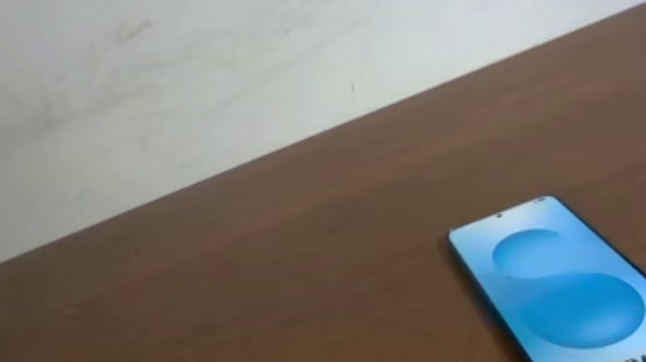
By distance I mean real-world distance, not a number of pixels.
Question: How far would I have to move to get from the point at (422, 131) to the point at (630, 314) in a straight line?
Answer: 29.5 centimeters.

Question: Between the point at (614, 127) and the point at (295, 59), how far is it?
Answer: 29.6 centimeters.

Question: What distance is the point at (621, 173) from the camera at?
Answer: 41.3 centimeters.

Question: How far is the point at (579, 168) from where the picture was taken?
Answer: 43.2 centimeters.

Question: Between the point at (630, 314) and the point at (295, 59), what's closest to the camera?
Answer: The point at (630, 314).

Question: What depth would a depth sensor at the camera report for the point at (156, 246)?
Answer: 53.5 centimeters.

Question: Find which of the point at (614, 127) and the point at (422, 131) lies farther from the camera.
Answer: The point at (422, 131).

